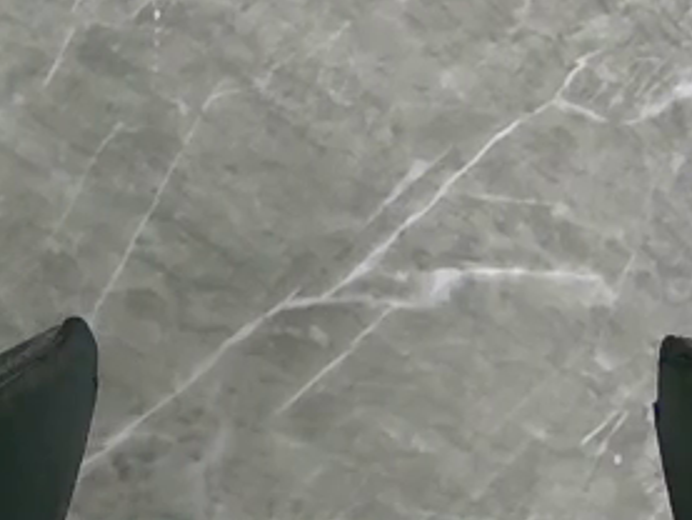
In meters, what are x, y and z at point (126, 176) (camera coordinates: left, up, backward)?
(0.069, 0.026, -0.313)

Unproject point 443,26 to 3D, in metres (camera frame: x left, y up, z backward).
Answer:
(-0.038, 0.090, -0.372)

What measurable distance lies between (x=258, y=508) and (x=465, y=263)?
0.393 feet

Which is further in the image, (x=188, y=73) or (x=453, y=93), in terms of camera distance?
(x=453, y=93)

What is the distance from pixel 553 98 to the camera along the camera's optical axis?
1.313 feet

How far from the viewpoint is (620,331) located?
41.9 centimetres

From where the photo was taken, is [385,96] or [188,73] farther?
[385,96]

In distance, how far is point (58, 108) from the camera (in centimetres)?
30.3

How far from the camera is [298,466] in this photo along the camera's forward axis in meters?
0.343

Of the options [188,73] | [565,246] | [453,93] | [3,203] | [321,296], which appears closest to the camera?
[3,203]

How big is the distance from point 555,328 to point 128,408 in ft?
0.585

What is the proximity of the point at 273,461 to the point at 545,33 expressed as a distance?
203 millimetres

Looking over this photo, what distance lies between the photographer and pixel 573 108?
0.405 metres

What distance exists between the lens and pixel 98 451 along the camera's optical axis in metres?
0.309

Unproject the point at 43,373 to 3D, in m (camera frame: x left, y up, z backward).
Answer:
(0.040, -0.015, -0.132)

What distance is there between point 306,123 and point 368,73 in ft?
0.107

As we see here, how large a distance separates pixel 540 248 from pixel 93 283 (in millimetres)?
181

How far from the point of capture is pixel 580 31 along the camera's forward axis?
40.7 centimetres

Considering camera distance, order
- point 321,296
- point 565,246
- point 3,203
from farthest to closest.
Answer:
point 565,246 > point 321,296 > point 3,203

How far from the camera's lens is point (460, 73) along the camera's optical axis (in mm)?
377

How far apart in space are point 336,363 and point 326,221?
5.1cm

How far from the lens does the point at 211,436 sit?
32.8 centimetres

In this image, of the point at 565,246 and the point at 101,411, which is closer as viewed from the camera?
the point at 101,411
